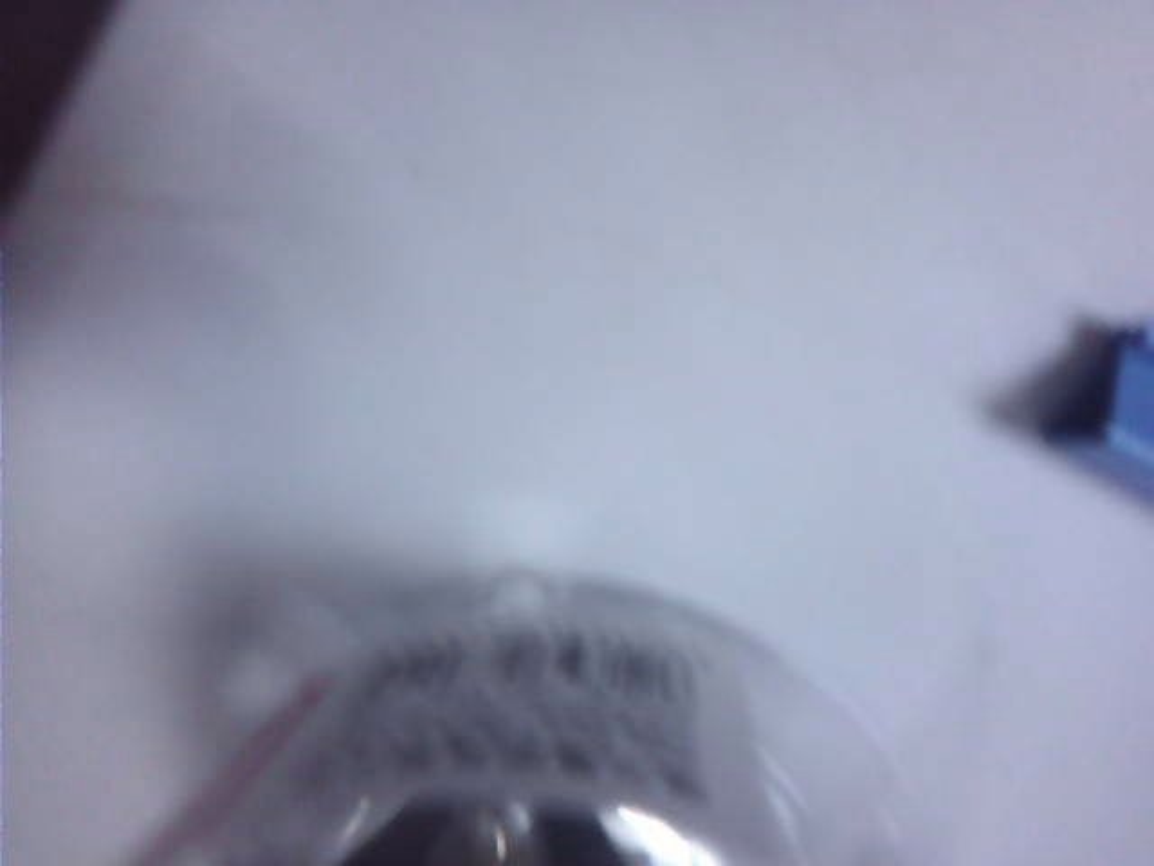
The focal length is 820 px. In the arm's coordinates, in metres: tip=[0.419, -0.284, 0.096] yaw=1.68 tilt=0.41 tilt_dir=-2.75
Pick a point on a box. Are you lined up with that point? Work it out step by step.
Box: at (541, 720)
Spot straight below the gripper: (514, 759)
Error right in the picture ≈ 0.002 m
Error up in the picture ≈ 0.004 m
Picture right, in the arm's axes = (cos(yaw), sin(yaw)) = (cos(1.68), sin(1.68)) = (-0.109, 0.994)
Picture up, in the arm's axes = (-sin(yaw), cos(yaw)) = (-0.994, -0.109)
Move = error right × picture right + error up × picture up = 0.002 × (-0.109, 0.994) + 0.004 × (-0.994, -0.109) = (-0.004, 0.002) m
Target = tip + move = (0.419, -0.284) + (-0.004, 0.002) = (0.415, -0.282) m
Length of the move = √((-0.004)² + 0.002²) = 0.004 m
Lined up (within 0.02 m)? 0.004 < 0.02, so yes
